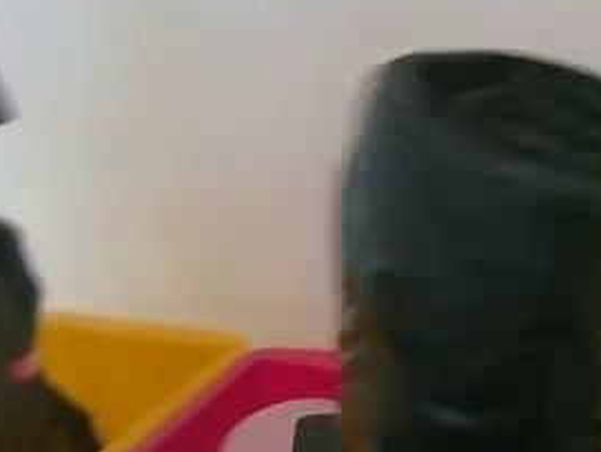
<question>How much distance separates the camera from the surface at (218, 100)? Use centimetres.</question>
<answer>Roughly 48.4 cm</answer>
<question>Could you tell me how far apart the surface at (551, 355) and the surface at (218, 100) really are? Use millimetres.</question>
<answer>Roughly 392 mm</answer>
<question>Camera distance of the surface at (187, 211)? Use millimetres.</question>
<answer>Roughly 528 mm</answer>
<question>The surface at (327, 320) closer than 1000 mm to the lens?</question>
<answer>Yes</answer>
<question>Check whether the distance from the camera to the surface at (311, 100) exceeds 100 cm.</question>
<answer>No</answer>
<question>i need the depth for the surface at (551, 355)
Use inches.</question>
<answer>Roughly 4.3 in</answer>
